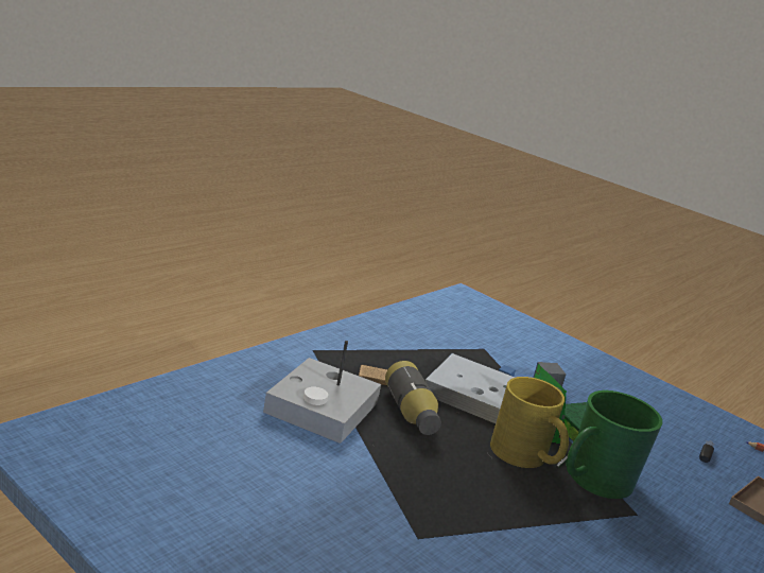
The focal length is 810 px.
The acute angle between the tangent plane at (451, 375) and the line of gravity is 89°.
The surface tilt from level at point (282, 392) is 1°.
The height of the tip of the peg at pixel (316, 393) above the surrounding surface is 0.8 centimetres.
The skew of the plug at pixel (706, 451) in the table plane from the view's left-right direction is 60°.
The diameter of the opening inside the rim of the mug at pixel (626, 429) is 8.4 centimetres.
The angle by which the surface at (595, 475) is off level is 87°.
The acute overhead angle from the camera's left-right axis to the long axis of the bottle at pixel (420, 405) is 73°.
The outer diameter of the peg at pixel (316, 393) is 3.0 centimetres.
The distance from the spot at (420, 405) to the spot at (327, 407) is 12.2 centimetres.
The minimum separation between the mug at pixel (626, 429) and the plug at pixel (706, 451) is 13.8 centimetres.
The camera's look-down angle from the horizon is 22°.
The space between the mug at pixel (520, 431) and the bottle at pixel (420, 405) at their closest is 7.2 centimetres.
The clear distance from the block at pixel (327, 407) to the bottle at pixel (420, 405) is 1.7 centimetres.
